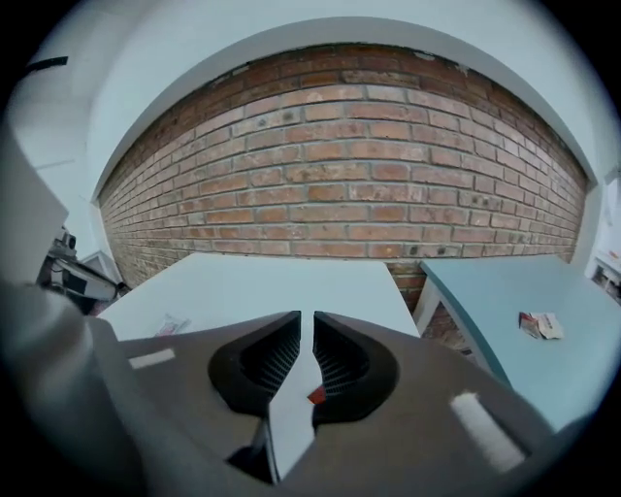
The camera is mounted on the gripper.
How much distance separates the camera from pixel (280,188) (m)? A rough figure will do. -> about 0.42 meters
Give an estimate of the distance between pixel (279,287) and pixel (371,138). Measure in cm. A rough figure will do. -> about 46 centimeters
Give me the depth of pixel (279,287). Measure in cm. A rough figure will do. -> about 35 centimeters
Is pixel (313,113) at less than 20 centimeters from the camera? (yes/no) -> no
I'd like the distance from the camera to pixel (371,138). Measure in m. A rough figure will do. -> about 0.32 meters
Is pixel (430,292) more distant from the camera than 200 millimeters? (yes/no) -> yes
